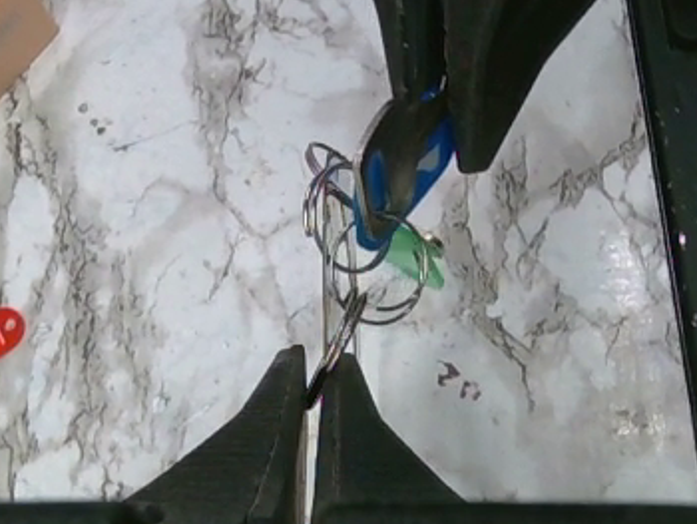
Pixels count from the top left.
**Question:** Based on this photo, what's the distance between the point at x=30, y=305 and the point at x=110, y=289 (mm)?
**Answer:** Approx. 38 mm.

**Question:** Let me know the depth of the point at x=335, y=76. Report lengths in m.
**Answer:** Approx. 0.385 m.

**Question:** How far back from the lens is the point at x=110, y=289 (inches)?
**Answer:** Approx. 14.0 in.

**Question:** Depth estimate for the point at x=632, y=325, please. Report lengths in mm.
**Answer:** Approx. 315 mm.

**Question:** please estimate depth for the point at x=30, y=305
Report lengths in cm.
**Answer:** Approx. 35.7 cm.

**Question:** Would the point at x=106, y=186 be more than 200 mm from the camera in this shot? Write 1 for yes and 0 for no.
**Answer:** 1

